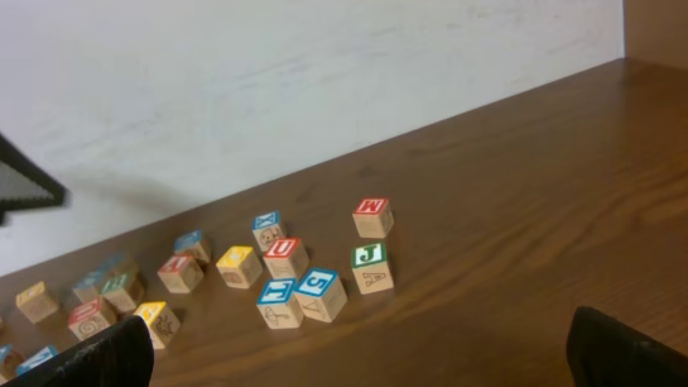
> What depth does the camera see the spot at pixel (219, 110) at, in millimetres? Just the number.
570
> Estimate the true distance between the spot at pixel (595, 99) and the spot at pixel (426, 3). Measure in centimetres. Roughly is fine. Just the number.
26
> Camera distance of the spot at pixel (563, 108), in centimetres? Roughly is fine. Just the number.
55
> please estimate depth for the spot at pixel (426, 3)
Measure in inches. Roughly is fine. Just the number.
22
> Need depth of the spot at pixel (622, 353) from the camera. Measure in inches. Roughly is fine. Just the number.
3
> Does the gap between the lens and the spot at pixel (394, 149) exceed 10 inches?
Yes
